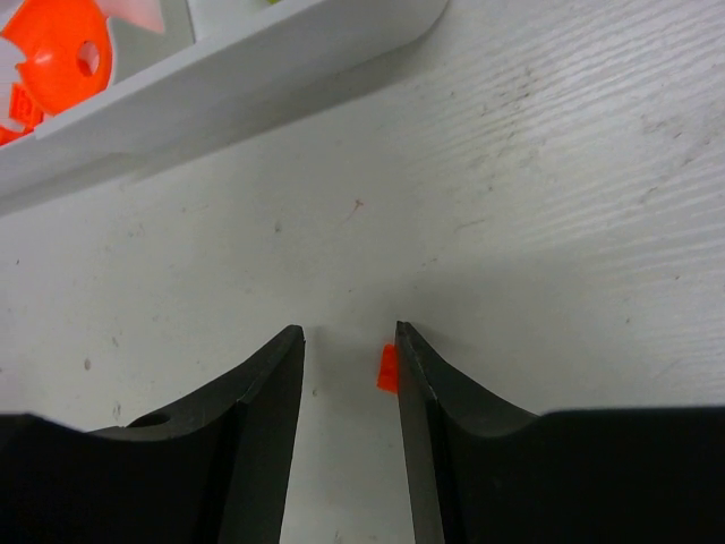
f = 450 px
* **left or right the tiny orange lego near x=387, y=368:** right
